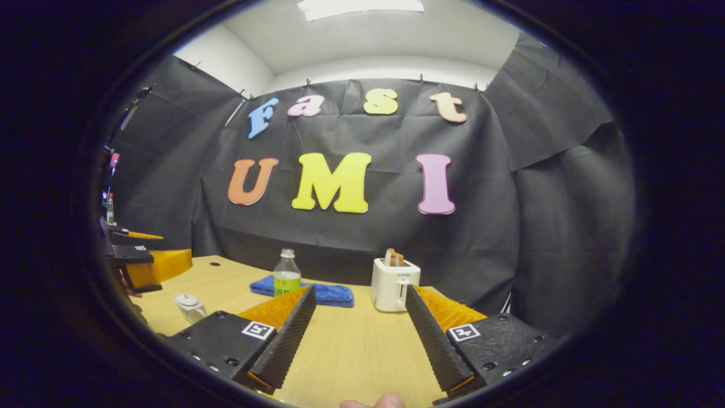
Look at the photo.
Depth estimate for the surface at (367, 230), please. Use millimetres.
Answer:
740 mm or so.
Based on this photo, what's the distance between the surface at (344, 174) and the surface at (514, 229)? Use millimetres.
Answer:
Looks like 832 mm.
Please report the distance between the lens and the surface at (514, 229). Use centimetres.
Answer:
Maybe 59.4 cm.
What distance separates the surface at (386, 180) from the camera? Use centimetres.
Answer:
It's roughly 78.5 cm from the lens.
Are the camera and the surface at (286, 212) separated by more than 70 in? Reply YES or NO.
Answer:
NO
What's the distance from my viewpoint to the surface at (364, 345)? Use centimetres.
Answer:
Around 28.5 cm.
